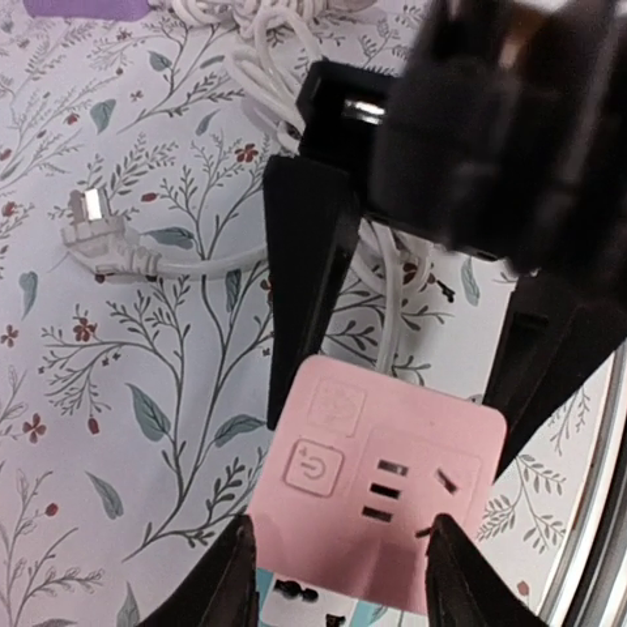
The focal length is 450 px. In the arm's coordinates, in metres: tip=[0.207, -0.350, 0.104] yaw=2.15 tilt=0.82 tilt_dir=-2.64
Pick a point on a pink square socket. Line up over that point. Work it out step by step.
Pink square socket: at (376, 453)
Spot straight below the gripper: (340, 534)
Error right in the picture ≈ 0.009 m
Error up in the picture ≈ 0.021 m
Picture right, in the arm's axes = (cos(yaw), sin(yaw)) = (cos(2.15), sin(2.15)) = (-0.547, 0.837)
Picture up, in the arm's axes = (-sin(yaw), cos(yaw)) = (-0.837, -0.547)
Move = error right × picture right + error up × picture up = 0.009 × (-0.547, 0.837) + 0.021 × (-0.837, -0.547) = (-0.022, -0.004) m
New position = tip + move = (0.207, -0.350) + (-0.022, -0.004) = (0.185, -0.354) m
Distance to move = √((-0.022)² + (-0.004)²) = 0.022 m
Already lined up (within 0.02 m)? 0.022 ≥ 0.02, so no
